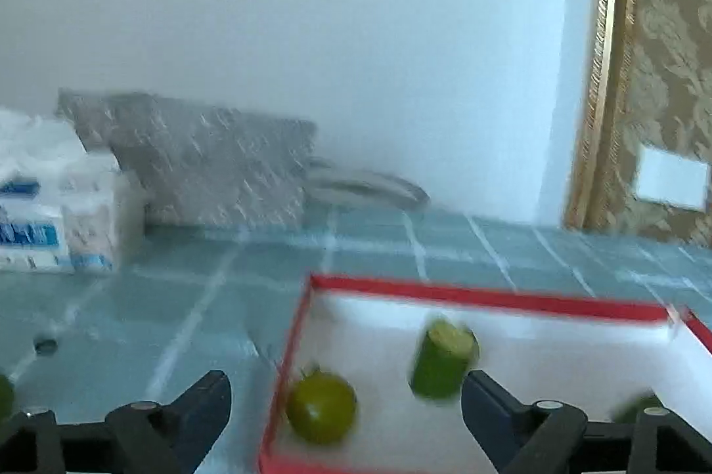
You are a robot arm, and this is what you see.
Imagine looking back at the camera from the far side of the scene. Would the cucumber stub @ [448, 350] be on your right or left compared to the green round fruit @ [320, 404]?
left
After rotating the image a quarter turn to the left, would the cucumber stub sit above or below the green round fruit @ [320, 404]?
above
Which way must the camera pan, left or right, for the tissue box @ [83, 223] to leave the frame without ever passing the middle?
right
